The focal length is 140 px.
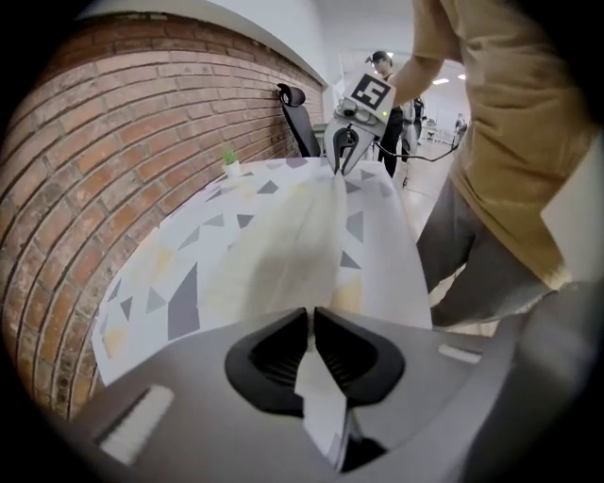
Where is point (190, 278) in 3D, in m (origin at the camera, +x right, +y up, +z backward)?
(-0.182, -0.062, -0.187)

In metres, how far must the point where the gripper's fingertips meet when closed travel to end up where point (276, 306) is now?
0.060

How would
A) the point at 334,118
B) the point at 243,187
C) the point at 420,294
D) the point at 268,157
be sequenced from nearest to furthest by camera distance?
the point at 420,294 < the point at 334,118 < the point at 243,187 < the point at 268,157

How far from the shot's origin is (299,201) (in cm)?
29.2

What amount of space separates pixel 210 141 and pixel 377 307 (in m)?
0.690

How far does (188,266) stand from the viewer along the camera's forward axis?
0.205m

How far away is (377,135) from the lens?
0.700 feet

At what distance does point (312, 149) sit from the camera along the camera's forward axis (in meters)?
0.926

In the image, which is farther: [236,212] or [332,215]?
[236,212]

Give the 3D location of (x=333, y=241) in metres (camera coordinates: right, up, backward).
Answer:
(0.041, -0.001, -0.194)

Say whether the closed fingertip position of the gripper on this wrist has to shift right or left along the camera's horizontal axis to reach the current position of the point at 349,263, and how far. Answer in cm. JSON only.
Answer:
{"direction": "right", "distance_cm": 5.1}

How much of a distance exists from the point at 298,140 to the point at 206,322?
990 mm

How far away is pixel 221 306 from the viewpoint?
15.5 centimetres

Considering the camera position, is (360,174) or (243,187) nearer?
(360,174)

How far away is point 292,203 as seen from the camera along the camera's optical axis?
0.291 metres

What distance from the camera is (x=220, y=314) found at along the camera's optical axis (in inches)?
5.80

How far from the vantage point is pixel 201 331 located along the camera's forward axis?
0.132 m

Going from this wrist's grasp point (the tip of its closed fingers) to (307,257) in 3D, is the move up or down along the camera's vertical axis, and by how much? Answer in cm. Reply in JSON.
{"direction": "up", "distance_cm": 3.1}

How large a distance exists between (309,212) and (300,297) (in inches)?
6.29

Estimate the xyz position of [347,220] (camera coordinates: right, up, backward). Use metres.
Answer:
(0.074, 0.034, -0.233)

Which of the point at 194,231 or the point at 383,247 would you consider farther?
the point at 194,231

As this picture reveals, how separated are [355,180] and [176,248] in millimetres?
445

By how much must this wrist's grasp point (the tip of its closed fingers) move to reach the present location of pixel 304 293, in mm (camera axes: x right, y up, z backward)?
(-8, -6, -40)

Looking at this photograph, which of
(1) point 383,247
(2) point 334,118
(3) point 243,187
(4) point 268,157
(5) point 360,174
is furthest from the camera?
(4) point 268,157

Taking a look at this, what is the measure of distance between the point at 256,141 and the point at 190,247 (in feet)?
2.303

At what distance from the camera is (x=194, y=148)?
36.9cm

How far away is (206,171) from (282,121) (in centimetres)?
77.6
